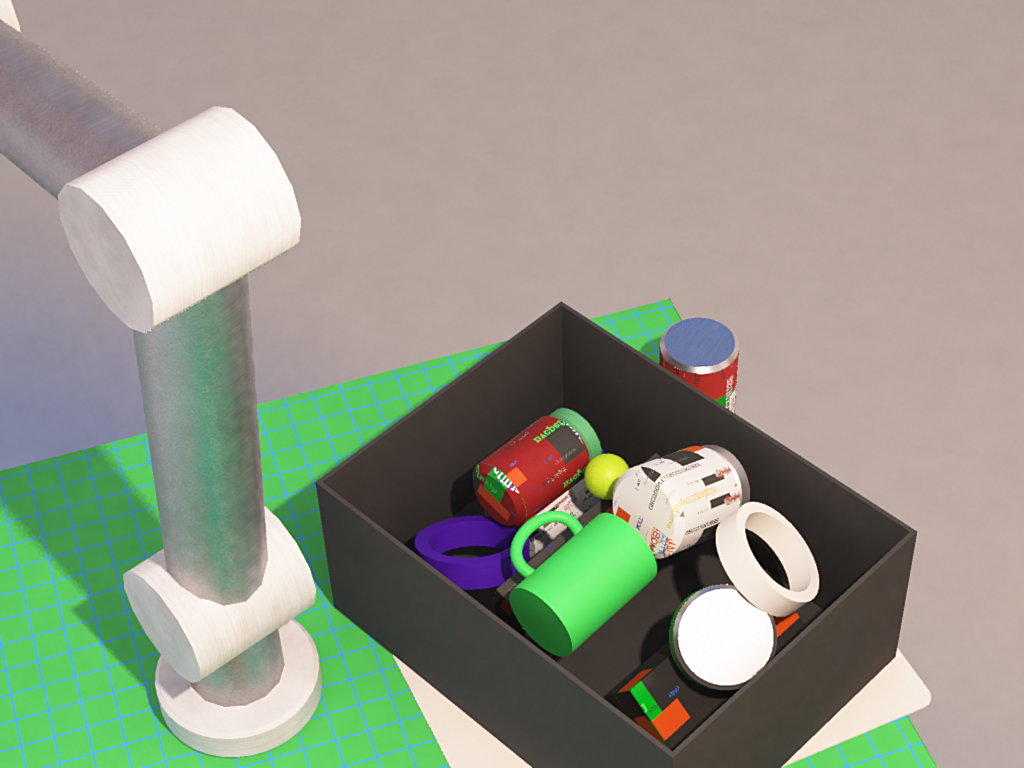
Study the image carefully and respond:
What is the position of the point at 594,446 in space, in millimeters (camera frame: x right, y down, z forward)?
(73, 55, 1812)

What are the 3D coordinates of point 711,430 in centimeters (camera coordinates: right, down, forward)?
(17.5, 4.1, 180.6)

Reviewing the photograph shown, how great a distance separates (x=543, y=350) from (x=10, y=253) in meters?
1.706

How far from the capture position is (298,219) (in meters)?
1.343

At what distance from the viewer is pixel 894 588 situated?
1704mm

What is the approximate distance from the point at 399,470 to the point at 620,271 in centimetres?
152.0

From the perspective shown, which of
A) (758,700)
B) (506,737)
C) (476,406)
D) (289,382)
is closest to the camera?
(758,700)

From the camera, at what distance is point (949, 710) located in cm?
268.3

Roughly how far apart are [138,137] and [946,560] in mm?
1765

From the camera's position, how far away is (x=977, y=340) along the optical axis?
3.154 meters

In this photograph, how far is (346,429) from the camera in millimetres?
2008

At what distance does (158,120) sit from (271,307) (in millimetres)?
534

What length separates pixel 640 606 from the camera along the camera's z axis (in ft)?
6.037

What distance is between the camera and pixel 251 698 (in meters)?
1.739

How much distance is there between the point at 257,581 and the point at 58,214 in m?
1.914

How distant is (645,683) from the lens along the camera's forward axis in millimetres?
1676

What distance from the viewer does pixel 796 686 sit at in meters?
1.649

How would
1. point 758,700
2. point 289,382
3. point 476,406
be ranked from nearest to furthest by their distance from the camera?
point 758,700
point 476,406
point 289,382

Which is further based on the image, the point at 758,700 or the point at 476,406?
the point at 476,406

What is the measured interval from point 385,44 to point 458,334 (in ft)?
2.513

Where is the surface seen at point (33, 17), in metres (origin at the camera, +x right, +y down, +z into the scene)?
(-0.886, -0.679, 3.813)

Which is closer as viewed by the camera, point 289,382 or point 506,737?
point 506,737

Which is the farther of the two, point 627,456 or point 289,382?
point 289,382
